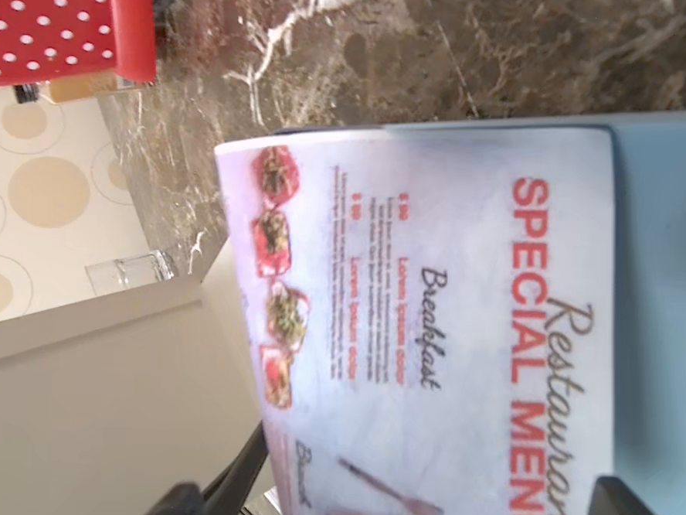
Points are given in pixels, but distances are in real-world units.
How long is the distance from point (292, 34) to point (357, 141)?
137 millimetres

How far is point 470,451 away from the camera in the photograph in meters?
0.130

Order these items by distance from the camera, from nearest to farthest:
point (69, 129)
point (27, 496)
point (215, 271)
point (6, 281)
point (27, 496)
point (215, 271)
point (6, 281)
point (69, 129)

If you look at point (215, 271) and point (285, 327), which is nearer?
point (285, 327)

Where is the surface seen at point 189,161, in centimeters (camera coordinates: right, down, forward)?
(-13.1, -8.0, 46.4)

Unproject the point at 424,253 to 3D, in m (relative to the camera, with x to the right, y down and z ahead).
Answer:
(0.021, -0.001, 0.128)

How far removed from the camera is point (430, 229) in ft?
0.415

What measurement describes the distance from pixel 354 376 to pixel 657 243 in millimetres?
81

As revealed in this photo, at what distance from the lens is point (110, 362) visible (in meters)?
0.374

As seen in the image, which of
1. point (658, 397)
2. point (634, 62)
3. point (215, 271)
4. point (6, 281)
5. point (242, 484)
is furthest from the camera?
point (6, 281)

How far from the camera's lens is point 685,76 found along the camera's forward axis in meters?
0.102

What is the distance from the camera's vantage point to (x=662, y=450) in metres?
0.135

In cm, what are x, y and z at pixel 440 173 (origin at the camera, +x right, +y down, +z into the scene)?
(2.4, -1.9, 12.4)

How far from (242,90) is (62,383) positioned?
20.6 cm

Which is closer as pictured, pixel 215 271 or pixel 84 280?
pixel 215 271

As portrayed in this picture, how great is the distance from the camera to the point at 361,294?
13.5 cm

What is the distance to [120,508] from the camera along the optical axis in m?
0.336

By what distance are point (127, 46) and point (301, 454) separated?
34.9cm

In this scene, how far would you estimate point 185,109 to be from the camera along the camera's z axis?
0.434 m

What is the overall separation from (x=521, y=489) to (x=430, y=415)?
0.027 metres

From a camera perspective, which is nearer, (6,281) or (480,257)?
(480,257)

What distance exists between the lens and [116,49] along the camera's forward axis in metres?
0.398

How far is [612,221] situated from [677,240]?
0.015 m
